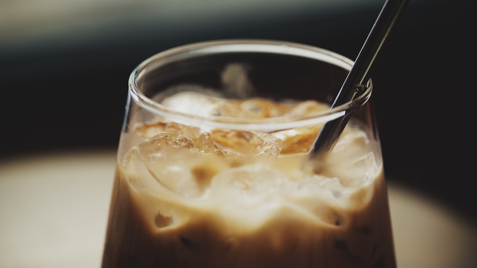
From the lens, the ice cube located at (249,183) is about 20.8 centimetres away.
